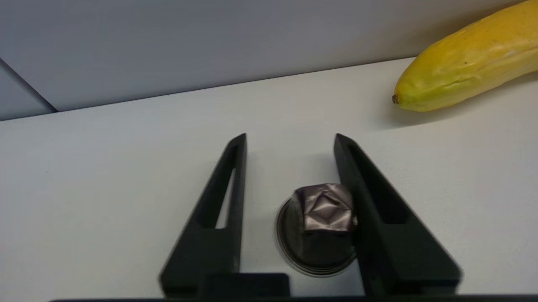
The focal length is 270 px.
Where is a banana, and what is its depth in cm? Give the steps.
Location: (467, 63)
Endpoints: (457, 31), (482, 92)
Size in pixels = √((482 - 457)² + (92 - 31)²) = 66 px
Actual size ≈ 3.3 cm
Distance from the camera = focal length × actual size / size in pixels = 270 × 3.3 / 66 = 13.5 cm
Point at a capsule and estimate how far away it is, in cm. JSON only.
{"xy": [321, 228], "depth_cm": 8.3}
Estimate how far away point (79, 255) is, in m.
0.119
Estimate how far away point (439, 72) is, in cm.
12.5
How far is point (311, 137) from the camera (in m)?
0.150
